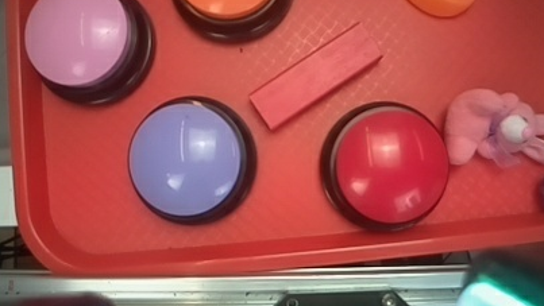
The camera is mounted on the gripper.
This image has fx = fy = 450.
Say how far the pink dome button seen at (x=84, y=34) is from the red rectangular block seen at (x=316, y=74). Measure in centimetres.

15.0

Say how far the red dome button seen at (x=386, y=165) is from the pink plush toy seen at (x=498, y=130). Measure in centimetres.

8.5

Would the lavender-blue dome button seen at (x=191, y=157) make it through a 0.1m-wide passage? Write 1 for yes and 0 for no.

1

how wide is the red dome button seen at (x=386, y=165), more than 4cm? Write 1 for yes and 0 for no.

1

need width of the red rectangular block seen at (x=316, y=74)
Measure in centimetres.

3.0

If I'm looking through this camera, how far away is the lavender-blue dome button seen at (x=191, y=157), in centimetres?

27.0

